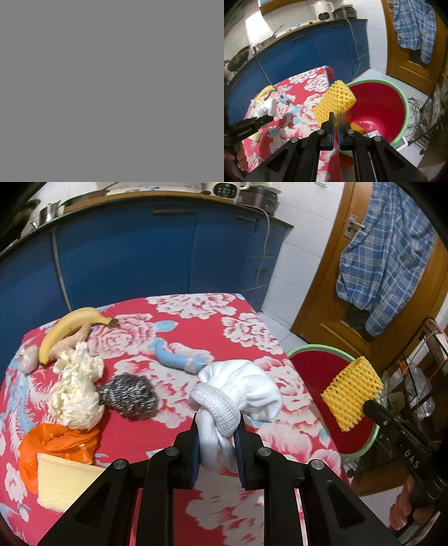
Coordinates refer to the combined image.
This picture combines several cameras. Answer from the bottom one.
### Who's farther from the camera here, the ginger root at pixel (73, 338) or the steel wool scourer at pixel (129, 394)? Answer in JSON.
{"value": "ginger root"}

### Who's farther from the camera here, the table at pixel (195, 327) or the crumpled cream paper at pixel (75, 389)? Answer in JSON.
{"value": "table"}

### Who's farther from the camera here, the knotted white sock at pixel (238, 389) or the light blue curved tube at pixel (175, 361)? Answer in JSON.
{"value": "light blue curved tube"}

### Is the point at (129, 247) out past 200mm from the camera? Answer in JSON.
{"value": true}

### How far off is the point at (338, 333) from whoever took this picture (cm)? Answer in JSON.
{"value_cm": 97.6}

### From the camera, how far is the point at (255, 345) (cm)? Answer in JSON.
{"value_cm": 26.2}

